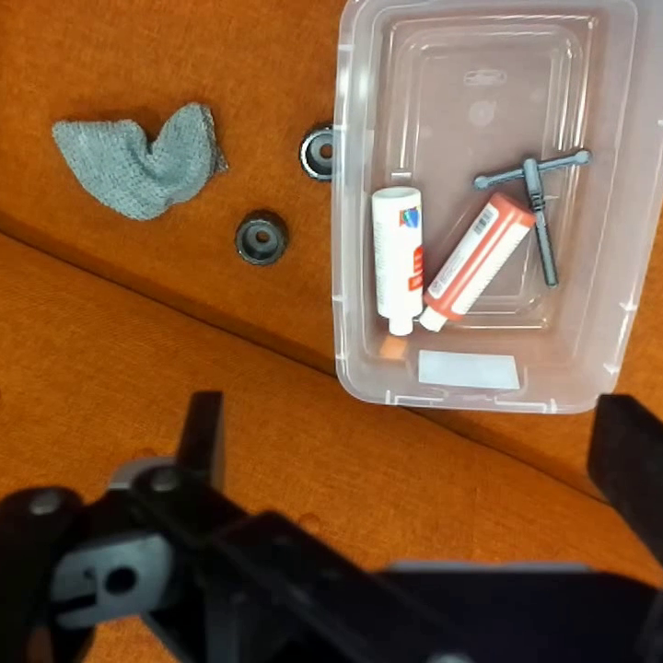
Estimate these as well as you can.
Give me the range from the camera to the red bottle at (480, 262). (Unit: millimetres) No need to be exact. Reply in plain English.
Along the camera's viewing axis, the red bottle at (480, 262) is 725 millimetres out.
From this photo, how wide is the white bottle at (398, 254) (millimetres)? No need to be exact. Reply in plain English.
The estimated width of the white bottle at (398, 254) is 53 millimetres.
Report the depth value at the grey towel at (139, 165). (Unit: millimetres) No need to be exact. Reply in plain English.
From the lens, the grey towel at (139, 165) is about 721 millimetres away.
How far would I have to move to get from the white bottle at (398, 254) to the red bottle at (480, 262) in a straight line (millimetres)? No need to be exact. Reply in plain English.
The estimated distance from the red bottle at (480, 262) to the white bottle at (398, 254) is 87 millimetres.
